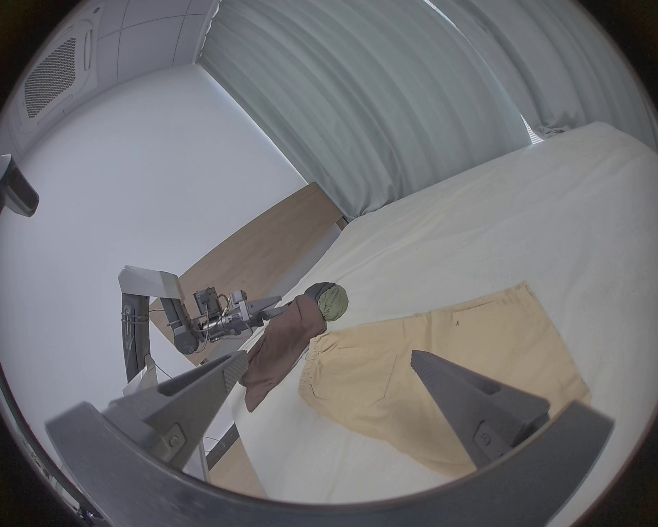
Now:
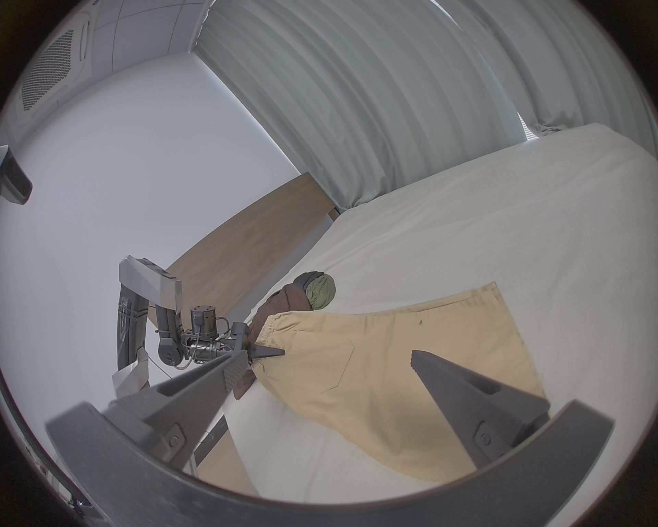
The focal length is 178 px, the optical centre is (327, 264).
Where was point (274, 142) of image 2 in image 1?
[281, 153]
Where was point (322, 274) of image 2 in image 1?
[333, 285]
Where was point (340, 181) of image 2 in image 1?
[347, 190]
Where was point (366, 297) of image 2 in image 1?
[381, 308]
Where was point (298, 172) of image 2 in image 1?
[305, 182]
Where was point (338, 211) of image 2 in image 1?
[346, 220]
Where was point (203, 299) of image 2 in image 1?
hidden
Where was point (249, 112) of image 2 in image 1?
[255, 123]
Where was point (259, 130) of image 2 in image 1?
[266, 141]
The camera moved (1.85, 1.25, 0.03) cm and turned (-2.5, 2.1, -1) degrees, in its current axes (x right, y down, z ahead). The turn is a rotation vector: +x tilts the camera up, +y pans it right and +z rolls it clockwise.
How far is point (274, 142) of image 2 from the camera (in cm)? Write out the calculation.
Same point in image 1: (281, 153)
Lens distortion: too large to triangulate
Estimated depth ≈ 132.9 cm
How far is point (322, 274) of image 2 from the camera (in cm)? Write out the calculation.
Same point in image 1: (333, 285)
Lens distortion: small
Corrected for the turn = (333, 285) rotated by (2.5, -2.1, 1) degrees = (326, 277)
Shift in x = 326 − 322 = 4 px, too small to triangulate
Estimated depth ≈ 69.1 cm
